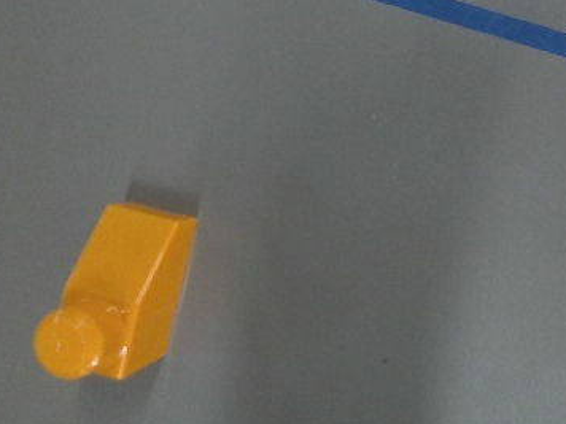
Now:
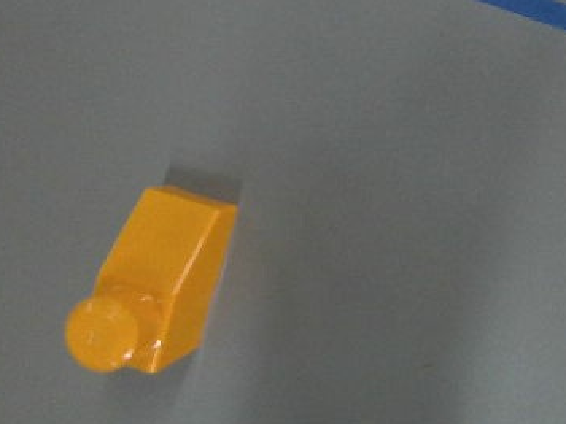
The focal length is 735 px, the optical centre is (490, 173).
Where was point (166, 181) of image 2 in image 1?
[127, 198]
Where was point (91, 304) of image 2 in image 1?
[57, 315]
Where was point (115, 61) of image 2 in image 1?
[73, 85]
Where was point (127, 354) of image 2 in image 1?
[94, 362]
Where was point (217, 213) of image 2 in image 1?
[176, 226]
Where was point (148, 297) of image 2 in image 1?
[113, 308]
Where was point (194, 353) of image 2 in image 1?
[162, 360]
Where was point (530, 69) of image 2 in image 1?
[468, 75]
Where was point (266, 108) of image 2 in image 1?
[220, 124]
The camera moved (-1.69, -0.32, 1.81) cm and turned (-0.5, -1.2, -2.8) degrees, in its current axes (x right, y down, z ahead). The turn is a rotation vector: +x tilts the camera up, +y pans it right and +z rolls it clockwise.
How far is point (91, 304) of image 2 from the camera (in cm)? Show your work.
In image 1: (57, 315)
Lens distortion: small
Without the rotation = (57, 315) rotated by (0.5, 1.2, 2.8) degrees = (72, 286)
Parallax in x = 72 - 91 = -19 px
Pixels from centre = 72 - 490 = -418 px
Depth = (focal length × move right - pixels from centre × move ahead) / parallax = (735 × (-1.69) - (-418) × 1.81) / (-19) = (-1242.15 - (-756.58)) / (-19) = -485.57 / (-19) = 25.6 cm
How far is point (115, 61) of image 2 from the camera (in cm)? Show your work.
In image 1: (73, 85)
Lens distortion: small
Without the rotation = (73, 85) rotated by (0.5, 1.2, 2.8) degrees = (98, 60)
Parallax in x = 98 - 115 = -17 px
Pixels from centre = 98 - 490 = -392 px
Depth = (focal length × move right - pixels from centre × move ahead) / parallax = (735 × (-1.69) - (-392) × 1.81) / (-17) = (-1242.15 - (-709.52)) / (-17) = -532.63 / (-17) = 31.3 cm
